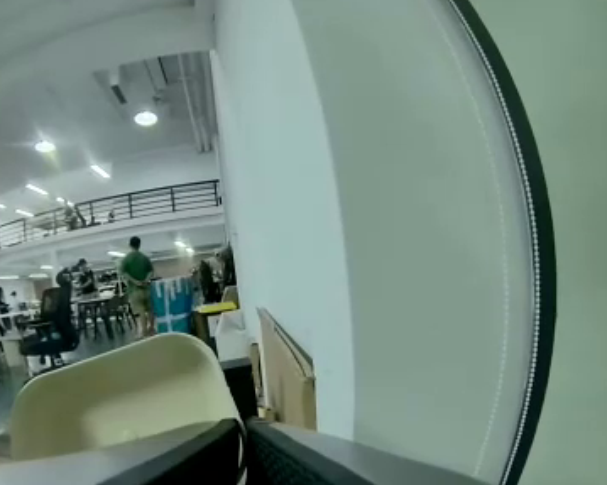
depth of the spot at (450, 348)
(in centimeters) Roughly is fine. ~21 cm.
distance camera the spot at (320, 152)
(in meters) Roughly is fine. ~0.21 m.
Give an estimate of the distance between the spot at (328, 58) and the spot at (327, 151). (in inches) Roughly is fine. ~4 in.
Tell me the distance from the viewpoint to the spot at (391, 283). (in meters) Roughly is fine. ~0.19 m.
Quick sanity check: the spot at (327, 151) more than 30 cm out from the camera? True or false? False.
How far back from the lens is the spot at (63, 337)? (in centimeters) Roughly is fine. ~160 cm.
